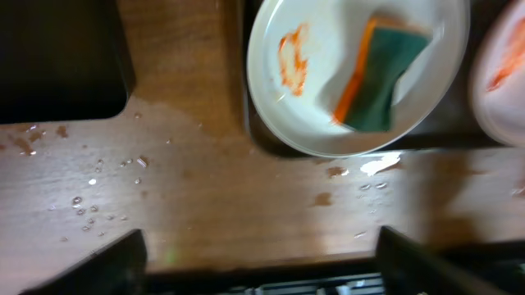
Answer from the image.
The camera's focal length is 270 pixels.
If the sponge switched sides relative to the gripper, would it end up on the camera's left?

yes

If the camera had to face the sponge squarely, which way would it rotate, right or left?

right

